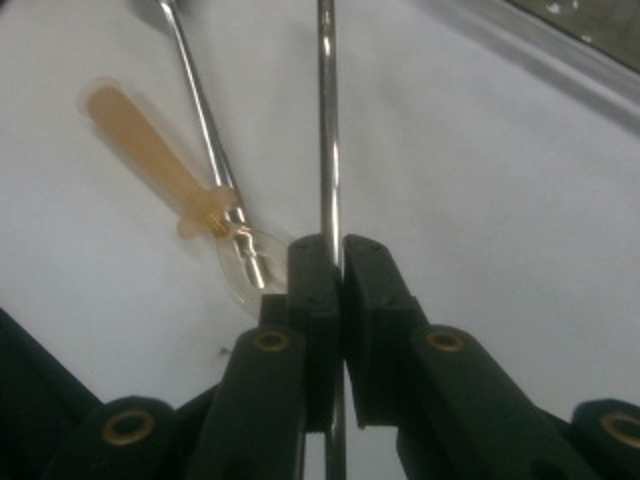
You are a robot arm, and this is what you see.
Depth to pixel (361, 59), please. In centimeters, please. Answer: around 19.5 cm
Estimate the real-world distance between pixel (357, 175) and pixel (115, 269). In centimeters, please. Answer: around 10.9 cm
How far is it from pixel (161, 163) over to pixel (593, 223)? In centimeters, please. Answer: around 17.3 cm
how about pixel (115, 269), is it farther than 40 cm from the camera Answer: no
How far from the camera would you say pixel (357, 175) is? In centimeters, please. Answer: around 18.3 cm
